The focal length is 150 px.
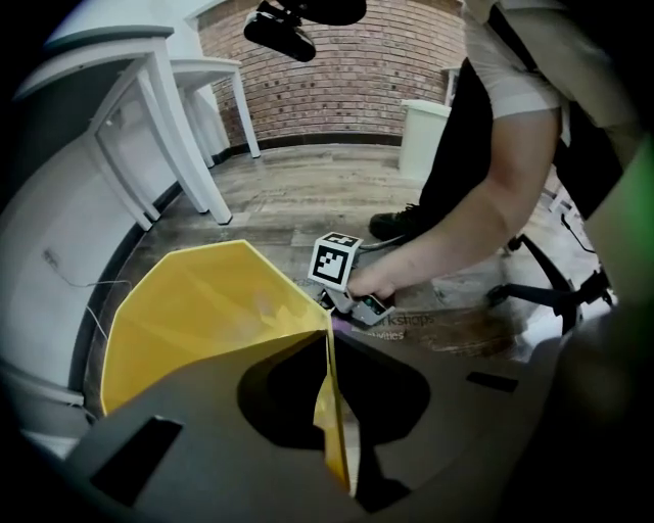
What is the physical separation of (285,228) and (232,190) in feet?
1.733

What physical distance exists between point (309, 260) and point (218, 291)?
0.312 metres

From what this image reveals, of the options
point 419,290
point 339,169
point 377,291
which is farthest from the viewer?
point 339,169

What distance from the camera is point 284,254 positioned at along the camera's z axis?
47.3 cm

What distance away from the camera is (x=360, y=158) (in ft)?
3.025

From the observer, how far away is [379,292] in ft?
0.795

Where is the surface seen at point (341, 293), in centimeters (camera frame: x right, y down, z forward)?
(2.2, 5.4, 23.0)

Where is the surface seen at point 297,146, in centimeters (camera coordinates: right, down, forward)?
(-25.4, -96.6, 114.6)

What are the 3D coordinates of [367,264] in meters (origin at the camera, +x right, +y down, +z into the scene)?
(0.116, 0.016, 0.440)

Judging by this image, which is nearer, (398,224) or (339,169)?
(398,224)

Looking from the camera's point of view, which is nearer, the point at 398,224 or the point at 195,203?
the point at 398,224

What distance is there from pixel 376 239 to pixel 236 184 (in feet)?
2.843

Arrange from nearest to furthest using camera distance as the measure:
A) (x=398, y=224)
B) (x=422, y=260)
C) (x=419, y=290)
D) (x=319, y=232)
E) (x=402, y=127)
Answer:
(x=422, y=260), (x=419, y=290), (x=398, y=224), (x=319, y=232), (x=402, y=127)

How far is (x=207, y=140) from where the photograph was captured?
92.1 centimetres

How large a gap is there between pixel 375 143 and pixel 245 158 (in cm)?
111.9

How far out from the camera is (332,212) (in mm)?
584

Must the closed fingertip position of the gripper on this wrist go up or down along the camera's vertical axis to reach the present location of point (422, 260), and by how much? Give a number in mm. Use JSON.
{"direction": "up", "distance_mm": 50}

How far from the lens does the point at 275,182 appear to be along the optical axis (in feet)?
2.518

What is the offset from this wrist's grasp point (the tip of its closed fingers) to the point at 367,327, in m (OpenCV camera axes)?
(0.085, 0.107, 0.224)

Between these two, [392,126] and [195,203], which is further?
[392,126]

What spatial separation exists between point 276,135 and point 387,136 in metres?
0.960

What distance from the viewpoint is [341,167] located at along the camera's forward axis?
84.4 centimetres

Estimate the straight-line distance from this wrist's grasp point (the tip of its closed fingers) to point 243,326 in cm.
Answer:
14.4

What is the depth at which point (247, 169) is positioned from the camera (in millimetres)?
931

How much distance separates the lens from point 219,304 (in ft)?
0.515

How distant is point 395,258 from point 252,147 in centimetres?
137.2

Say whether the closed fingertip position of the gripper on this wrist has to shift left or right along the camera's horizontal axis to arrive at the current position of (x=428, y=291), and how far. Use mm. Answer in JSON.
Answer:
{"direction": "right", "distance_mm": 267}
